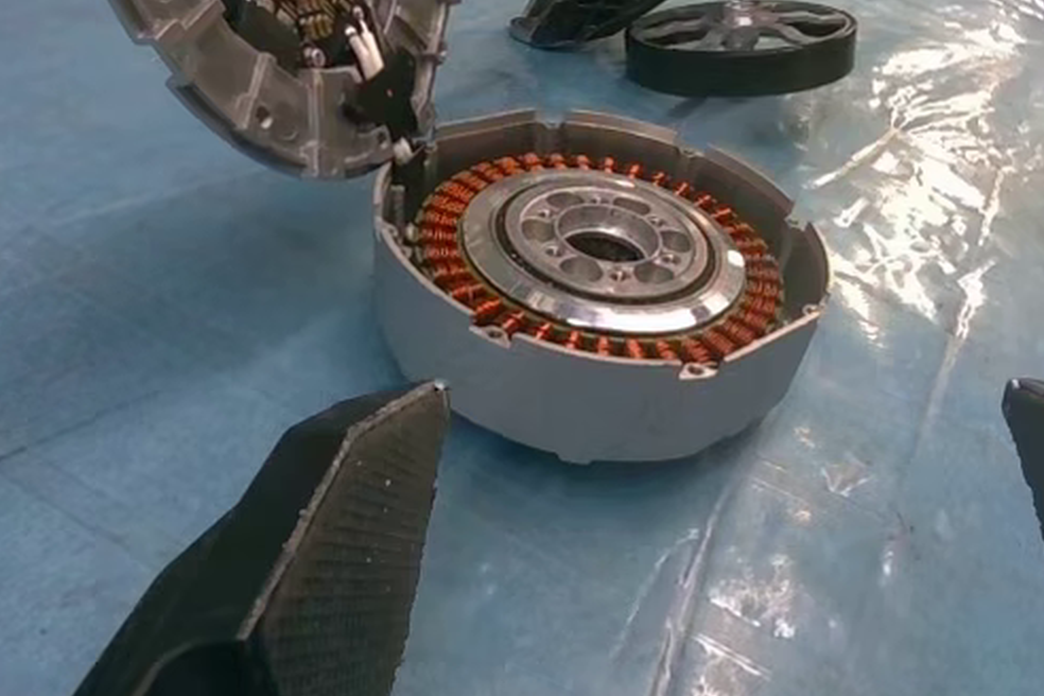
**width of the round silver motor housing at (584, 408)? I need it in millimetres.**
89 millimetres

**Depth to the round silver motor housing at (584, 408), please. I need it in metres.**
0.14 metres

